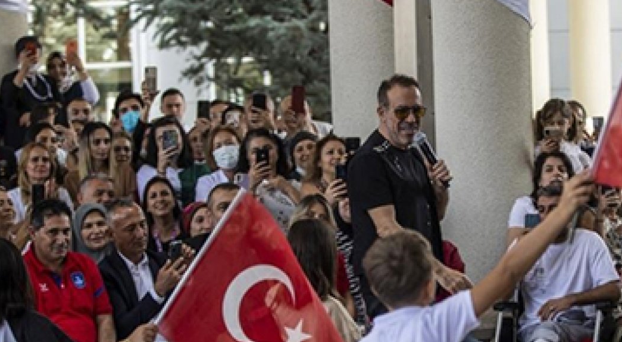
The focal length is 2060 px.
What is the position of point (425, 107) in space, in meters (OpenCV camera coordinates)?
(0.82, -0.46, 14.76)

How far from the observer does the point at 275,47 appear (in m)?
32.6

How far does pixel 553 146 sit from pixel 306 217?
5.13 meters

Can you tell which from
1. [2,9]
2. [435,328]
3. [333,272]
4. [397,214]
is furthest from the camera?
[2,9]

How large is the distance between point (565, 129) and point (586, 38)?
16396 mm

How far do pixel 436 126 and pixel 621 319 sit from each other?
6.52ft

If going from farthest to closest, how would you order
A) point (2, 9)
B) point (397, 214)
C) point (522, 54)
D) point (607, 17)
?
point (607, 17), point (2, 9), point (522, 54), point (397, 214)

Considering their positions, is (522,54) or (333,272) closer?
(333,272)

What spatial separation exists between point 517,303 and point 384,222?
6.47 feet

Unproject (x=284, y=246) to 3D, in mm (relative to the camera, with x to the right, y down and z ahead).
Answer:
(-112, 317, 8631)

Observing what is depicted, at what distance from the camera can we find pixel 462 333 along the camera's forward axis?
22.2 feet

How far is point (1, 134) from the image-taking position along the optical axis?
16291 millimetres

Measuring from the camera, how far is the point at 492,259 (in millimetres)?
13557

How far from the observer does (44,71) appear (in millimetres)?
19013

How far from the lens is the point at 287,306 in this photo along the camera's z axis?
8585 millimetres

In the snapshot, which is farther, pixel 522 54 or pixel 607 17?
pixel 607 17

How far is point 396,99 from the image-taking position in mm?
11071

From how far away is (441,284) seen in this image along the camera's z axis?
1016cm

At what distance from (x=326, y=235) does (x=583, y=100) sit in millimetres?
22453

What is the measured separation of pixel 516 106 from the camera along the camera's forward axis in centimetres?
1358

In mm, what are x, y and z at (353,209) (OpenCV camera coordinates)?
(232, 210, 11309)

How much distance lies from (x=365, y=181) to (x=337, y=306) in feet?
6.14

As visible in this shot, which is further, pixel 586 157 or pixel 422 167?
pixel 586 157
